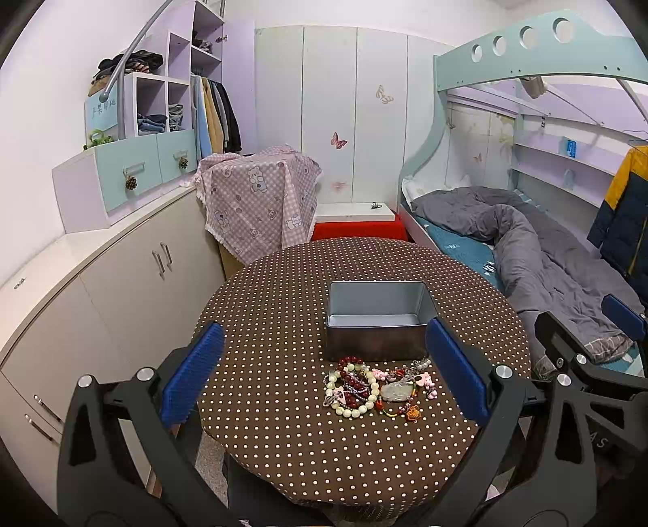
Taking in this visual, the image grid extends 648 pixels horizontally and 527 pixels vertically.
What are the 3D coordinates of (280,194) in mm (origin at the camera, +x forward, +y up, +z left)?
(1175, 272, 221)

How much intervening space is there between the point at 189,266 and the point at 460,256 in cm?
129.1

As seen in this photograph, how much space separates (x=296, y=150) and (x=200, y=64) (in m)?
1.01

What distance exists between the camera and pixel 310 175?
1.60 meters

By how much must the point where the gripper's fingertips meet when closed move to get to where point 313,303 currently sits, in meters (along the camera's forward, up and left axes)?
(0.288, -0.054, 0.020)

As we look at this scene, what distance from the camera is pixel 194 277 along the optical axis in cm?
108.0

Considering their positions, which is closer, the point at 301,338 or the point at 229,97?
the point at 301,338

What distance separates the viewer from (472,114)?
1.59 metres

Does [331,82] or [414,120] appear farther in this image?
[414,120]

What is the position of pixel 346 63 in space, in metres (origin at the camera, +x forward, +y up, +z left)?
(1.454, 1.369, -0.154)

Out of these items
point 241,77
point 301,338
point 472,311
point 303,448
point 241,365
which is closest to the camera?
point 303,448

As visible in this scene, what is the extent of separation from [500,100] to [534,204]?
37.07 inches

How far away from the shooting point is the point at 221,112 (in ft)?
4.30

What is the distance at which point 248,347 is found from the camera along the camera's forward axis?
1.078 ft

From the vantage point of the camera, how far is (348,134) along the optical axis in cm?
171.8

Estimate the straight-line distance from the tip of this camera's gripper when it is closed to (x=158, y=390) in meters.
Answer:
0.09

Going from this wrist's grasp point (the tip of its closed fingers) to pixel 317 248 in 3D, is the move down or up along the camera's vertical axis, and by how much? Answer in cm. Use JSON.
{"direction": "up", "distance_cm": 4.0}

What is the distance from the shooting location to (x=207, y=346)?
9.0 cm

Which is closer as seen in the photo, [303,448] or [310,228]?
[303,448]

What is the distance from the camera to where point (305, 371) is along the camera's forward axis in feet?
0.96

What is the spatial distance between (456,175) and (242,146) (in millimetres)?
1711

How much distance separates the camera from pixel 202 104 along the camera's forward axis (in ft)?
3.63

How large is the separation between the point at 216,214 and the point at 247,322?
3.275ft

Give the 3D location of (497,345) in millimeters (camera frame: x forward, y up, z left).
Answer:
(301, -147, -266)

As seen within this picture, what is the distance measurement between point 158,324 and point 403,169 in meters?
1.87

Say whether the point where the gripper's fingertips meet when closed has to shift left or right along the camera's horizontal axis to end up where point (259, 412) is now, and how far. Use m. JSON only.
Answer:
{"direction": "left", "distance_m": 0.076}

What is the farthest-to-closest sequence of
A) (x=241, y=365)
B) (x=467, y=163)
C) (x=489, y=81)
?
(x=467, y=163)
(x=489, y=81)
(x=241, y=365)
